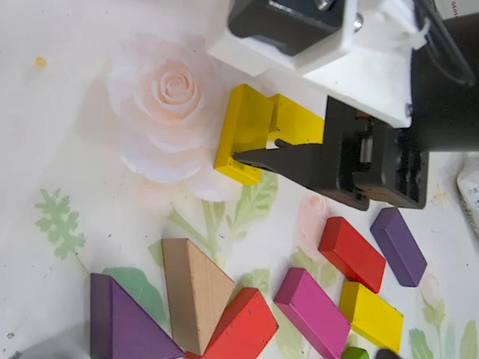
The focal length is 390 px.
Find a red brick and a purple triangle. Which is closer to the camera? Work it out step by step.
Red brick: at (343, 246), depth ≈ 30.3 cm
Purple triangle: at (130, 343), depth ≈ 18.7 cm
Comparison: 18.7 < 30.3
Closer: purple triangle
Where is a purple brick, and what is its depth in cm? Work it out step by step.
Pixel: (397, 244)
Edge pixels: (380, 212), (418, 283)
Size in the image = sqrt((418 - 380)^2 + (283 - 212)^2) = 81 px
Real size ≈ 6.8 cm
Distance from the camera = focal length * real size / size in the image = 390 * 6.8 / 81 = 32.7 cm
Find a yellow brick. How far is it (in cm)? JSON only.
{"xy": [374, 319], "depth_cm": 30.7}
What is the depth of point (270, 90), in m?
0.311
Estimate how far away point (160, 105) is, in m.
0.255
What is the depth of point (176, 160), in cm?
25.4
